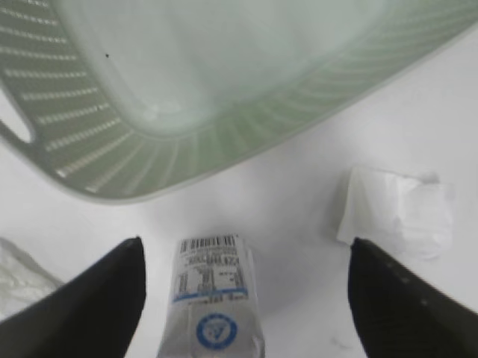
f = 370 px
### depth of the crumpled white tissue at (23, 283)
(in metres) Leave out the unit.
0.209

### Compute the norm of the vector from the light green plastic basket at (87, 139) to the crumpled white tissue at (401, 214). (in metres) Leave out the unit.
0.179

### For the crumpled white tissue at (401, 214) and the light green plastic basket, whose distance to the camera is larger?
crumpled white tissue

